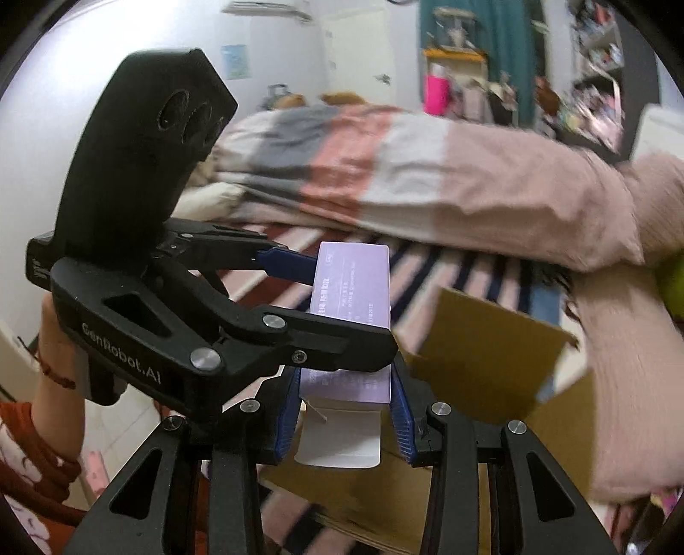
| deeper object, the point at (141, 258) vs the point at (422, 372) | point at (422, 372) |
| line length the point at (141, 258) to the point at (316, 514) (centimetres) | 28.6 |
| the point at (273, 391) or the point at (528, 260) farther away | point at (528, 260) |
